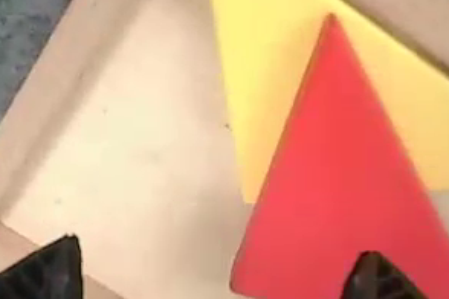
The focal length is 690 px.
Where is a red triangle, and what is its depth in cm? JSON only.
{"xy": [345, 199], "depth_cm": 15.0}
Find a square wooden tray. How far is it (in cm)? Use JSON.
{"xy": [83, 37], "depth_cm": 15.1}
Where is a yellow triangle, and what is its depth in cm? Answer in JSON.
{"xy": [271, 46], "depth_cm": 14.3}
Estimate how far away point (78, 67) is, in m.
0.156
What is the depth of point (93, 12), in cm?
14.8
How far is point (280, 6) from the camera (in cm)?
13.9
